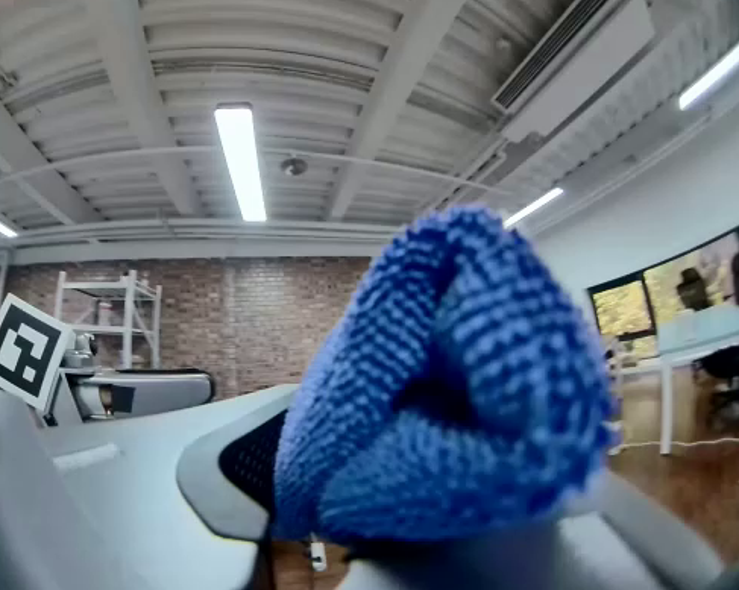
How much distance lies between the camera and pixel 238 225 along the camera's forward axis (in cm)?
216.0

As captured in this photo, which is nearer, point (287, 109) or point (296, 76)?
point (296, 76)

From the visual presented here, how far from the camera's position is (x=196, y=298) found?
2.221 metres

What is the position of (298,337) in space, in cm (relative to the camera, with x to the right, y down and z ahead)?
(-82.5, 51.0, 258.3)

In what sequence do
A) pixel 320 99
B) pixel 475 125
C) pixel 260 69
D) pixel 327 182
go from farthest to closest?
pixel 327 182, pixel 475 125, pixel 320 99, pixel 260 69

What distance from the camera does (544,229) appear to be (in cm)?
300.3

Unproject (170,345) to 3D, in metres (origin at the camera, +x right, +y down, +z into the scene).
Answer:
(-2.245, 0.639, 2.031)

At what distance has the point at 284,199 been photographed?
224.5cm

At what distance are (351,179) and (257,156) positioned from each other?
0.945m

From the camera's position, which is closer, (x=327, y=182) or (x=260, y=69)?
(x=260, y=69)

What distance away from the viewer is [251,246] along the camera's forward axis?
2452mm

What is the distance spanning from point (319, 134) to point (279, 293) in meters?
1.807

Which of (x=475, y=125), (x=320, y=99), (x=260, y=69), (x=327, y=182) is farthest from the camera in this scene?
(x=327, y=182)

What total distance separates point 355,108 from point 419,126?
56.1 cm

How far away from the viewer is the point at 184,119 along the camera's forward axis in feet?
3.514

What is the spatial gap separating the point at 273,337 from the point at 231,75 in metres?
2.484

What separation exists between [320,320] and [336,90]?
2318 millimetres

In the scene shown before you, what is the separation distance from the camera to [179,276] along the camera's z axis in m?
2.183

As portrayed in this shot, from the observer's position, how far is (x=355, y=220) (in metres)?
2.833

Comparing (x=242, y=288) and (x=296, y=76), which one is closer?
(x=296, y=76)

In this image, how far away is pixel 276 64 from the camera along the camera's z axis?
0.916 meters

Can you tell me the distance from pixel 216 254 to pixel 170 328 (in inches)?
41.28

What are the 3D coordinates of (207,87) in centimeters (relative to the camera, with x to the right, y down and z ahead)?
(-99.6, -132.8, 88.1)
